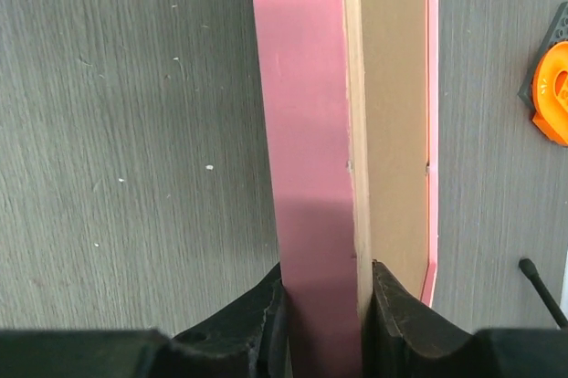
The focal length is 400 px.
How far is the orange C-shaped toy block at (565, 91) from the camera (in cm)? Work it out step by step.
Actual size ≈ 12.0 cm
Endpoints: (565, 42), (565, 145)
Apparent size = 145 − 42 = 103 px
Depth = focal length × actual size / apparent size = 400 × 12.0 / 103 = 46.6 cm
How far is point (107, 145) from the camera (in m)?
0.271
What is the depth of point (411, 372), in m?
0.061
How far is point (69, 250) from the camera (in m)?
0.272
